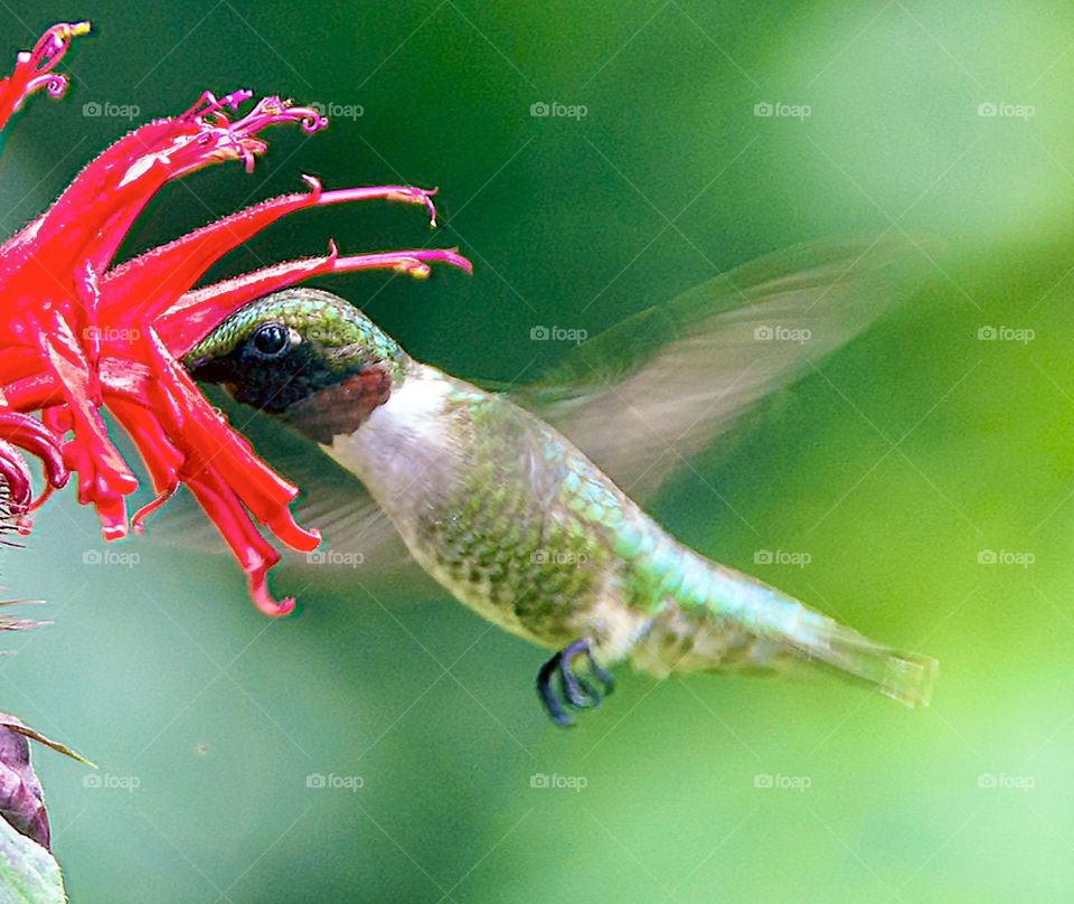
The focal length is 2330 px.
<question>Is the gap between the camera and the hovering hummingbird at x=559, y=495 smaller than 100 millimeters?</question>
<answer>nope</answer>
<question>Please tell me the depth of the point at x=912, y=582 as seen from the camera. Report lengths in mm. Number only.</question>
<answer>263</answer>
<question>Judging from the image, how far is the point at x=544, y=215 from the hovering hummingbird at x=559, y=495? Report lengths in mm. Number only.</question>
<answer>63</answer>
